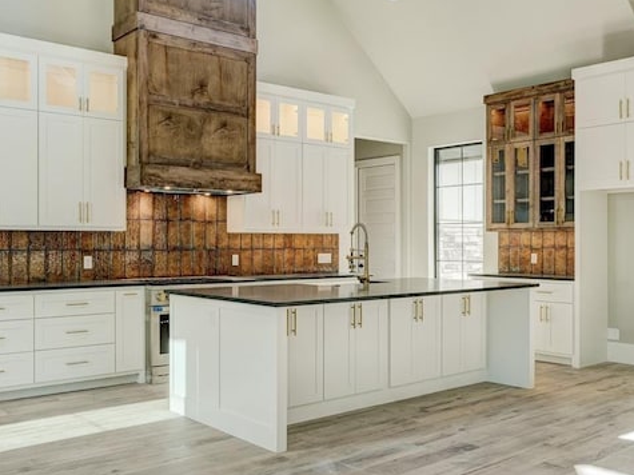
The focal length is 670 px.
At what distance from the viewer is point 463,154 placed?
27.9 ft

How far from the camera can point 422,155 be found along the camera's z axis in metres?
8.84

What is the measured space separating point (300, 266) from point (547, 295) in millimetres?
2695

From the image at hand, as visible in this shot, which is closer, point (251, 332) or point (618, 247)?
point (251, 332)

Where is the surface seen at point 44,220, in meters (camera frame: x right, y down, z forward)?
(-2.23, -0.14, 5.53)

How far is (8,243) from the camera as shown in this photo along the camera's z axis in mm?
5677

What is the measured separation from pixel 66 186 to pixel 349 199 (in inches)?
128

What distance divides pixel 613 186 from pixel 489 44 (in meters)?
2.11

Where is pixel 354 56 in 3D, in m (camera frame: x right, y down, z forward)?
(0.46, -2.23, 8.30)

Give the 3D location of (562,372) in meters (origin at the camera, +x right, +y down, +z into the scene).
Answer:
(2.27, 1.25, 6.25)

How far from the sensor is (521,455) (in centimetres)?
380

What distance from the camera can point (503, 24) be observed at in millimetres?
7002

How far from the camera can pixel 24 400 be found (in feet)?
17.0

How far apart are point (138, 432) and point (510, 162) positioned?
4.81 metres

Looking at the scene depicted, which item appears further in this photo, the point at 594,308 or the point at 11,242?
the point at 594,308

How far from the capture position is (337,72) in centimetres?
811

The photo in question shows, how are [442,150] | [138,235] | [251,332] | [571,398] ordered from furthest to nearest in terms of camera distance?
[442,150], [138,235], [571,398], [251,332]

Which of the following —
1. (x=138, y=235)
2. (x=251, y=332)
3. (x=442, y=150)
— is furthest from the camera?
(x=442, y=150)

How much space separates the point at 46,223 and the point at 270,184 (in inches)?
91.5

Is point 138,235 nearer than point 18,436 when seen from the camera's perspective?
No

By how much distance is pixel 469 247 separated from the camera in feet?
27.6

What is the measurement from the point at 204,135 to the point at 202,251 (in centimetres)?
131

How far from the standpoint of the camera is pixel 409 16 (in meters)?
7.51
